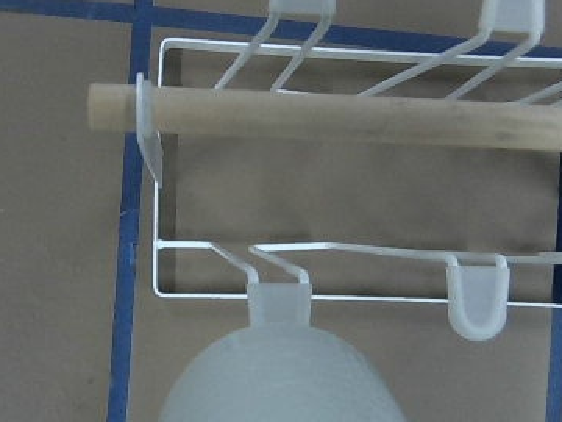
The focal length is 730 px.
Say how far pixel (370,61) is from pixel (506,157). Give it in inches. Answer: 3.5 in.
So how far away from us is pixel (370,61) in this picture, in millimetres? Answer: 398 mm.
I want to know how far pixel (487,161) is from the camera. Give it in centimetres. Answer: 40.3 cm.
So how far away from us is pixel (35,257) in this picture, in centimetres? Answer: 37.2 cm.
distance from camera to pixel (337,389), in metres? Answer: 0.151 m.
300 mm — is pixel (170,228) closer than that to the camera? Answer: No.
